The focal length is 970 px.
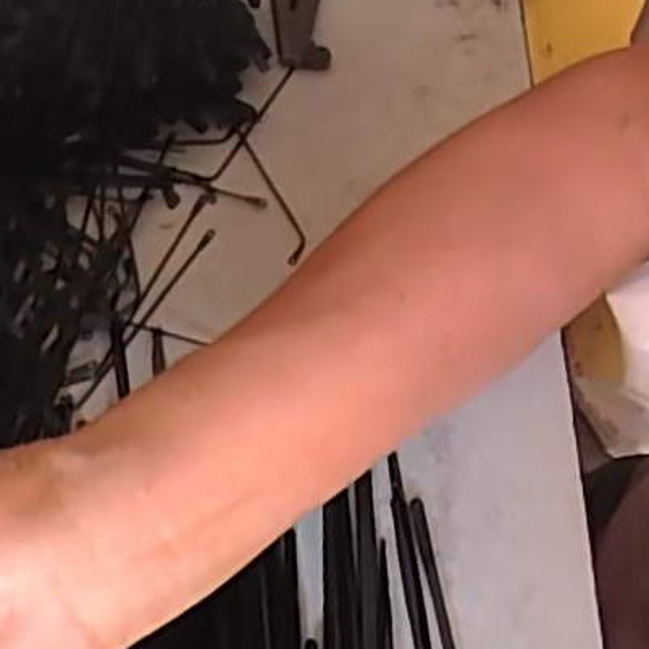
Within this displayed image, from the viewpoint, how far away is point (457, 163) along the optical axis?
28.9 centimetres

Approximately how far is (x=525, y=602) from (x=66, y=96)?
23.7 cm

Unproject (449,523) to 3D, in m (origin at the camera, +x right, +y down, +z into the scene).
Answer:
(0.039, 0.060, 0.314)

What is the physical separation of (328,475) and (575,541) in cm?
9.6

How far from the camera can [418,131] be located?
0.384m

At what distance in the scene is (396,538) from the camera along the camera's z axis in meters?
0.311

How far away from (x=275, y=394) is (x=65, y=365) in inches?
4.85

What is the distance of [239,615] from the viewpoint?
292mm

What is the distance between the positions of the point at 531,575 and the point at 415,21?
0.232 metres

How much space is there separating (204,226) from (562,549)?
16.6 cm

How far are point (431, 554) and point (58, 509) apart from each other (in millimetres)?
130

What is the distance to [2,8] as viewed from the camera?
0.351 meters

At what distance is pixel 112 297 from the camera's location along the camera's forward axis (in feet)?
1.132

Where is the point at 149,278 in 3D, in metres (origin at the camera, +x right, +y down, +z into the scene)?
(-0.063, -0.018, 0.354)

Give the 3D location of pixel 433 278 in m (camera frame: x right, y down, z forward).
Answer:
(0.030, -0.013, 0.264)

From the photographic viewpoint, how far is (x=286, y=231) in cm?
36.3

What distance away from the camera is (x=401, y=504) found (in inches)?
12.40

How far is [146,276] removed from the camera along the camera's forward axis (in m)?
0.355
